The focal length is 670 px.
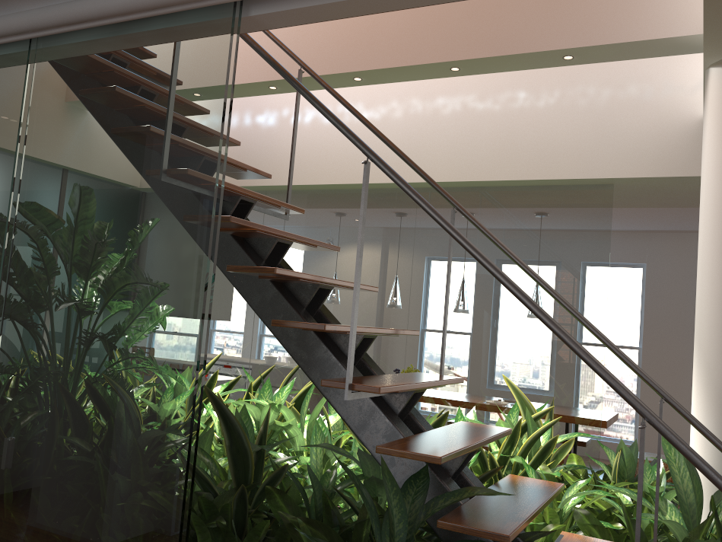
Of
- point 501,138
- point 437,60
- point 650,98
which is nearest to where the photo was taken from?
point 437,60

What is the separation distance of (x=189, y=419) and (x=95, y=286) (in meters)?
0.57

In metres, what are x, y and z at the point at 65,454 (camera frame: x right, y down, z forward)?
(-0.93, 0.58, 2.13)

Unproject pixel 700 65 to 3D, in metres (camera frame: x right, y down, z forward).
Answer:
(1.80, -1.09, 3.57)

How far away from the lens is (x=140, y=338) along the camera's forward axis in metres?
2.04

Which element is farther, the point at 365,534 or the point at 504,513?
the point at 365,534

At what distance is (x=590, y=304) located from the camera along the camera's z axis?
3835 millimetres

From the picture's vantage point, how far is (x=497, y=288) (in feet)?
13.4

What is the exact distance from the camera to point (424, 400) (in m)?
4.22

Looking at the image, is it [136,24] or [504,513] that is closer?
[504,513]

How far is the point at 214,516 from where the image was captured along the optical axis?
2.41m

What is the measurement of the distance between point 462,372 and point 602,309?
899mm

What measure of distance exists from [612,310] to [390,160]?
4977 mm

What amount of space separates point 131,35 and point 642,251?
7146mm

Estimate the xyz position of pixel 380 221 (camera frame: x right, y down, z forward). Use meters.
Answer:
(0.13, -0.33, 4.49)

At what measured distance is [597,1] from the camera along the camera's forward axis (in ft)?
10.1

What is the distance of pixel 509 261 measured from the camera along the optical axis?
13.4 feet

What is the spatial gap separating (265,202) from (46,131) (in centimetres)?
86

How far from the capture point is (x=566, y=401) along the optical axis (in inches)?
151

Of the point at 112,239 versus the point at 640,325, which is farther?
the point at 640,325

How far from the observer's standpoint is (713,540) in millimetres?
2269

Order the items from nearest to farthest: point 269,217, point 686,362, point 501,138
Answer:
point 501,138 → point 269,217 → point 686,362

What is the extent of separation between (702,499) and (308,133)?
10.6ft
